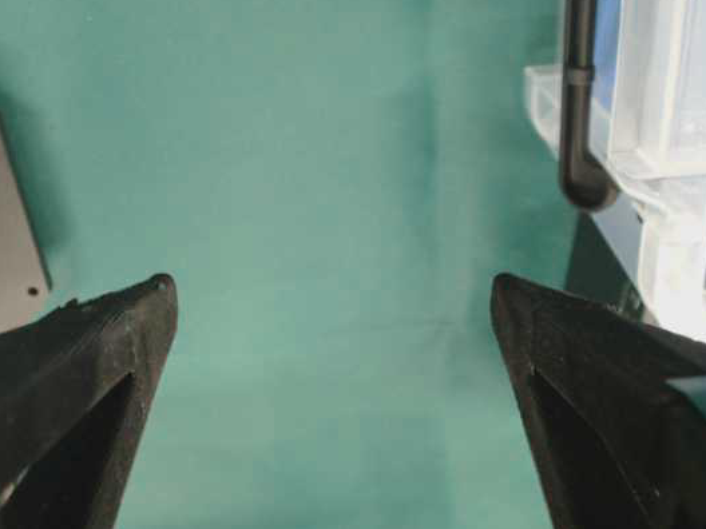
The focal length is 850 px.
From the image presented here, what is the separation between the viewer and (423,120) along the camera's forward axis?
38.0 cm

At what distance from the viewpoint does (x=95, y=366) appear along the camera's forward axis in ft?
0.400

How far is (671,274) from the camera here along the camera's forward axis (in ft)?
0.778

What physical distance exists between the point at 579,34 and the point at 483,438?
0.911 feet

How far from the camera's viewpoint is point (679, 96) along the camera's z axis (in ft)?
0.691

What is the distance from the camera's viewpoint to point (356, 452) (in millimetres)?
481

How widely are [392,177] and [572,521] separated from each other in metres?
0.278

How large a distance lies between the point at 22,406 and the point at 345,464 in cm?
40.1

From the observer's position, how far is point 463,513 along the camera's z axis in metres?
0.514

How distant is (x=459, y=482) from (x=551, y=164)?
20.4cm

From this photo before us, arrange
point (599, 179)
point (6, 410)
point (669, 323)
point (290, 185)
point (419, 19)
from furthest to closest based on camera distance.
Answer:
point (290, 185) > point (419, 19) > point (599, 179) > point (669, 323) > point (6, 410)

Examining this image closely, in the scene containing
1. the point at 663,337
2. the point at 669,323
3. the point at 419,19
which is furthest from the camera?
the point at 419,19

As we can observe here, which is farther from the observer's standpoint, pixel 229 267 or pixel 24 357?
pixel 229 267

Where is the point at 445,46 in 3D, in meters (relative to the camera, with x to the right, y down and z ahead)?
(0.040, -0.093, 0.364)

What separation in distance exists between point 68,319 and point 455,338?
0.332 m

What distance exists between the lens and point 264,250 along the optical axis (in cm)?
40.8

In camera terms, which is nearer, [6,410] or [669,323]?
[6,410]

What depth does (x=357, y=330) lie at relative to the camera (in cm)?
43.8

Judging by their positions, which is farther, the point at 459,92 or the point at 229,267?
the point at 229,267

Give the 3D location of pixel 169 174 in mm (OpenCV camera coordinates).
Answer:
(-83, -41, 384)

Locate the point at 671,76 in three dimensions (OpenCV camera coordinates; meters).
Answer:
(0.077, -0.046, 0.209)

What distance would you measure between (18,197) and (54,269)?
0.170 feet

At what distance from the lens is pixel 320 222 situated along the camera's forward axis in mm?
402
